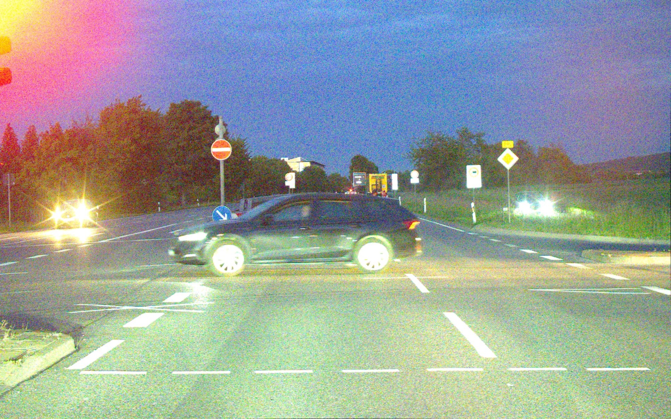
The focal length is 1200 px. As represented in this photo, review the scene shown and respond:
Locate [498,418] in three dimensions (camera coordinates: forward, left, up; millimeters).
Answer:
(8053, -1110, -1423)

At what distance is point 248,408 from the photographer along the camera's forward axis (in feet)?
27.3

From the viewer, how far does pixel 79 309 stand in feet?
51.1

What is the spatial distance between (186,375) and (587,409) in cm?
333

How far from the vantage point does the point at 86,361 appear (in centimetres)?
1060

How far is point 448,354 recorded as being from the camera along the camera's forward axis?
36.9 ft

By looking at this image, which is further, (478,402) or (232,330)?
(232,330)

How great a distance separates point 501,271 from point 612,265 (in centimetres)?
320

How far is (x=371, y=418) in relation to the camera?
8.07 metres

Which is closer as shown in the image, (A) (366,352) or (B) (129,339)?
(A) (366,352)

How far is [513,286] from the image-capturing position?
19.3 m

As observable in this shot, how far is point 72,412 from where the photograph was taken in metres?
8.26

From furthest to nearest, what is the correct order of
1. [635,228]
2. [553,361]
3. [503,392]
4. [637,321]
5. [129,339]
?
[635,228] → [637,321] → [129,339] → [553,361] → [503,392]

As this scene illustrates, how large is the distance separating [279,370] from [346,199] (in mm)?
11790

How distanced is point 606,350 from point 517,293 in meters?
6.44

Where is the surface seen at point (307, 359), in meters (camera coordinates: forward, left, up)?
(10.83, 0.24, -1.39)

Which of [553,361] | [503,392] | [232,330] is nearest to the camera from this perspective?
[503,392]

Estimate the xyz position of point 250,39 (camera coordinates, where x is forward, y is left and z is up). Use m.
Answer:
(34.87, 2.42, 4.81)

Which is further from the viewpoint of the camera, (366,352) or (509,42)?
(509,42)

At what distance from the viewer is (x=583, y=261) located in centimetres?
2600

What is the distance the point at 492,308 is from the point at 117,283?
7.10 meters

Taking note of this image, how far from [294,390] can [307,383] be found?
268mm

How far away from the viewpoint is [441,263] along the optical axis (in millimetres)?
25158
